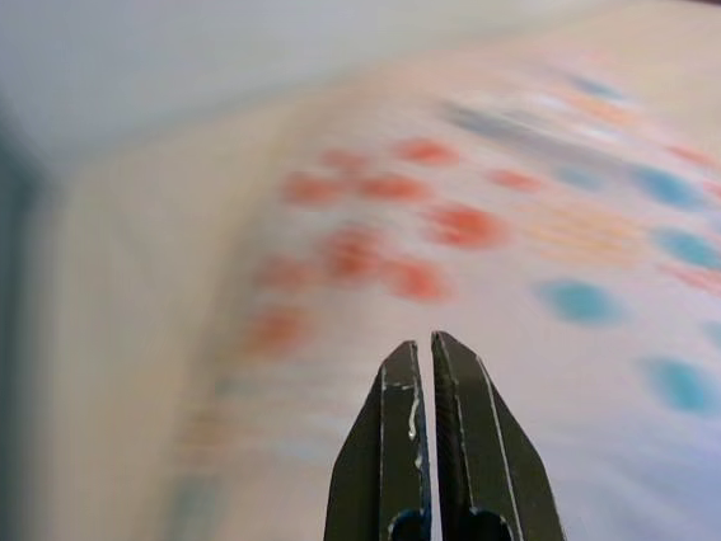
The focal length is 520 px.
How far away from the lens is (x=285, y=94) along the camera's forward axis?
0.802 m

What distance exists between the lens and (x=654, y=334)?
0.205 m

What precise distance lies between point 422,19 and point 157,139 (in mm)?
449

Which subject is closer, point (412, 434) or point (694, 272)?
point (412, 434)

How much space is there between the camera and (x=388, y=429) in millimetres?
79

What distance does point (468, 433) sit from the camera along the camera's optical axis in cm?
7.7

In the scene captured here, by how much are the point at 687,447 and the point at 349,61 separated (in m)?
0.749

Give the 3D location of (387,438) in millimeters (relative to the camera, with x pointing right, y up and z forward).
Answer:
(4, -25, 77)

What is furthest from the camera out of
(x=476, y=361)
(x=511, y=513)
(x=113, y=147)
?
(x=113, y=147)

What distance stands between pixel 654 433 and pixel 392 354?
135 millimetres

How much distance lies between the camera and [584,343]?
8.19 inches

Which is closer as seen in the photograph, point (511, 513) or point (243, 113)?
point (511, 513)

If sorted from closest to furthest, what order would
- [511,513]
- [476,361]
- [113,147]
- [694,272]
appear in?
[511,513], [476,361], [694,272], [113,147]

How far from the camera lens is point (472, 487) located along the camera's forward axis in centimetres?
7.0

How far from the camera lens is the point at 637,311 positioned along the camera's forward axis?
0.704 feet

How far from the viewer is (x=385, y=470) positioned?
73mm

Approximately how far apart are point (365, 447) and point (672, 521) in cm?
15.0

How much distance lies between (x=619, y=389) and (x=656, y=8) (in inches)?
33.27

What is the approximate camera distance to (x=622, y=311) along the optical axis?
0.216m

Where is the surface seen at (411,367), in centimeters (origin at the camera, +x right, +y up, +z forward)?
(0.9, -1.8, 9.3)

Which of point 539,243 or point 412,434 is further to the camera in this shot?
point 539,243

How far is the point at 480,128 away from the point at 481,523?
33.5 centimetres

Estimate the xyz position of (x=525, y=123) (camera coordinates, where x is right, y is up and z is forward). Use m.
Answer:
(0.119, 0.106, 0.366)
